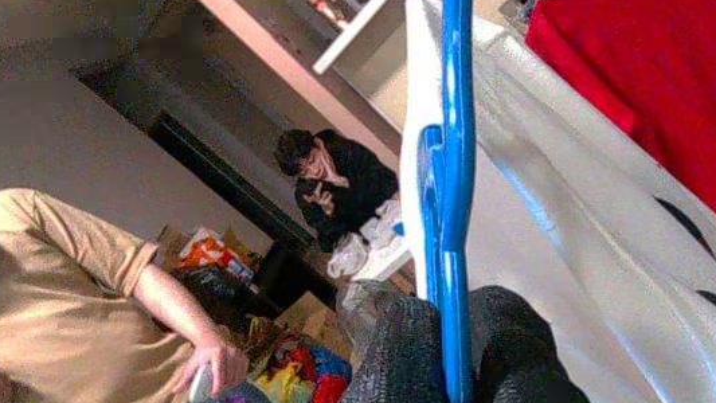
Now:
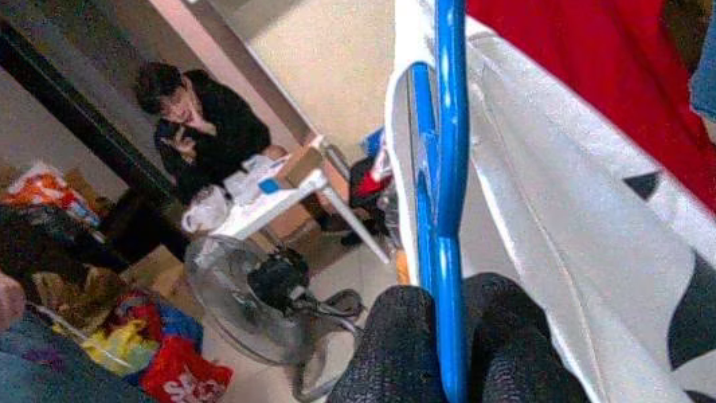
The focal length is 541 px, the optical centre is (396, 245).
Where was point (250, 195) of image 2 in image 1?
[385, 239]
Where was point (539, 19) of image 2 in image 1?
[664, 38]
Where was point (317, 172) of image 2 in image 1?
hidden
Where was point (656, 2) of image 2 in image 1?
out of view
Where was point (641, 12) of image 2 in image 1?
out of view
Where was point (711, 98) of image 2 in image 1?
out of view
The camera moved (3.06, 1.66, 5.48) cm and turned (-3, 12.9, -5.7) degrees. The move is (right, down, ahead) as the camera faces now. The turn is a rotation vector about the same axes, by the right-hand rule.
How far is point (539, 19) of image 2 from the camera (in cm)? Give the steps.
Same point in image 1: (664, 38)
Lens distortion: small
Corrected for the turn = (664, 38) rotated by (3, -12.9, 5.7) degrees = (548, 44)
Parallax in y = 44 − 19 = 25 px
Pixels from centre = 44 − 245 = -201 px
Depth = (focal length × move down − pixels from centre × move ahead) ÷ parallax = (541 × 1.66 − (-201) × 5.48) ÷ 25 = (898.06 − (-1101.48)) ÷ 25 = 1999.54 ÷ 25 = 80.0 cm
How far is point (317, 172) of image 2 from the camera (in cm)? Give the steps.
Same point in image 1: hidden, so can't triangulate
Depth ≈ 149.0 cm
